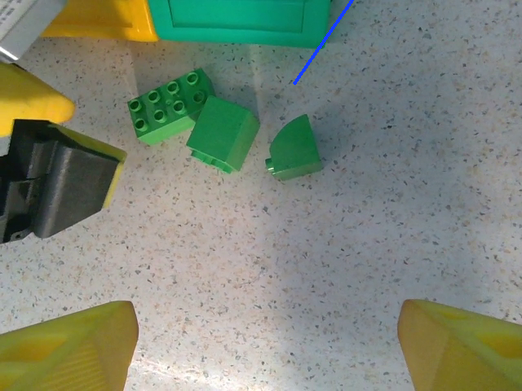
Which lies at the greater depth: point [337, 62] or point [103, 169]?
point [337, 62]
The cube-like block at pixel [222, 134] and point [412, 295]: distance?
~16 cm
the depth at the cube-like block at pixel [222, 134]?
~21 cm
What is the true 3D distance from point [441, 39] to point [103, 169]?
~23 cm
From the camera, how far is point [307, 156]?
~20 cm
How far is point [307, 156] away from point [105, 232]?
~17 cm
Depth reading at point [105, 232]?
~25 cm
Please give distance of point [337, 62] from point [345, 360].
~21 cm
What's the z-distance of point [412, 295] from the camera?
~20 cm
